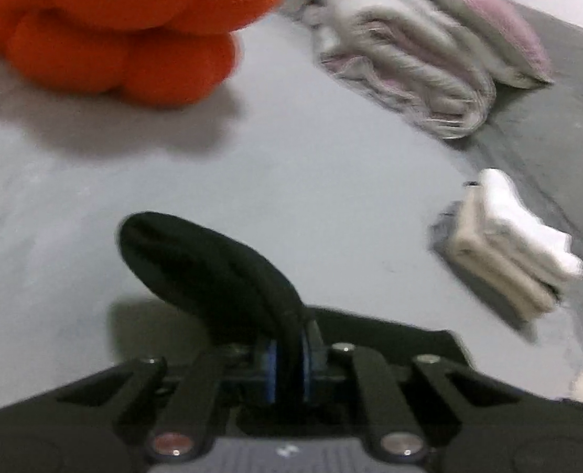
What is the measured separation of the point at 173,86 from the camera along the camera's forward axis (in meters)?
0.400

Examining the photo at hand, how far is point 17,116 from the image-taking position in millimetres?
289

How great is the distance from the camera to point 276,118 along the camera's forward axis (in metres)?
0.576

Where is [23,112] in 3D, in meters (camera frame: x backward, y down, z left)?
(-0.297, -0.118, 0.254)

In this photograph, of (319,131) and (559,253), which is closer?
(559,253)

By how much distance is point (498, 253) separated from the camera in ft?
1.606

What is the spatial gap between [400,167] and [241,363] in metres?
0.680

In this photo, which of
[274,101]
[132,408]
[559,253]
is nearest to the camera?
[132,408]

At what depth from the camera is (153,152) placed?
1.194 feet

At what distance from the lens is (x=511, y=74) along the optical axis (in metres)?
1.007

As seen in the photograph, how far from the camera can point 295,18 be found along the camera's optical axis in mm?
2082

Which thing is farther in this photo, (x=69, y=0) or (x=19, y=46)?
(x=19, y=46)

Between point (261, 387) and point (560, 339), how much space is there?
2.380 ft

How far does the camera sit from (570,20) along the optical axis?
1.006 meters

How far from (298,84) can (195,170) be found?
1.508ft

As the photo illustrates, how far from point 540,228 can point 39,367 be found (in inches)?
24.84

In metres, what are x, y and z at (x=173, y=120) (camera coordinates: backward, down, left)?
(-0.423, -0.133, 0.135)

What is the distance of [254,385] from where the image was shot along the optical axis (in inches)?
3.63

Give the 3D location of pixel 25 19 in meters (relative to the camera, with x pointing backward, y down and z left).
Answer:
(-0.284, -0.220, 0.268)

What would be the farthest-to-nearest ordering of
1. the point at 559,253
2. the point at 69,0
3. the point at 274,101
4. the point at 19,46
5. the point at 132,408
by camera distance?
the point at 274,101 → the point at 559,253 → the point at 19,46 → the point at 69,0 → the point at 132,408

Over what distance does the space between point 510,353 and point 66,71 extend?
25.10 inches

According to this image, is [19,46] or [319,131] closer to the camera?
[19,46]

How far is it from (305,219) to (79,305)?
26.1cm
